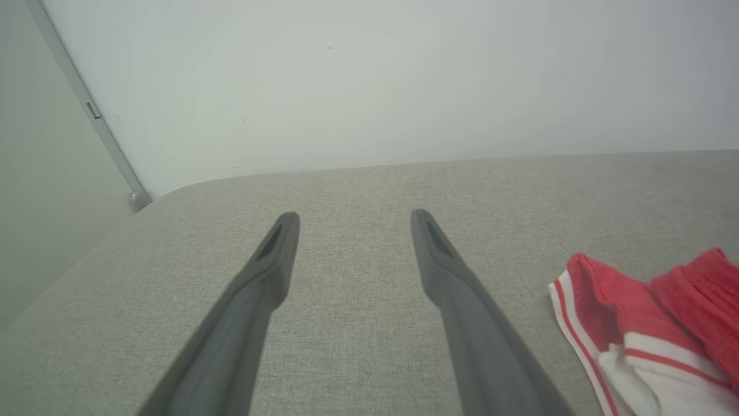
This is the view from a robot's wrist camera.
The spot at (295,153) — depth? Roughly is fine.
25 inches

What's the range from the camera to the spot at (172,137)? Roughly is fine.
26 inches

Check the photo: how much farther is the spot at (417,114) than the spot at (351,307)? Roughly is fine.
14 inches

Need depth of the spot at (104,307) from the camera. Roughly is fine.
10 inches

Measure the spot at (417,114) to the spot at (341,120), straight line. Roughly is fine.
6 inches

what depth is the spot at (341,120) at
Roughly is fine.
23 inches

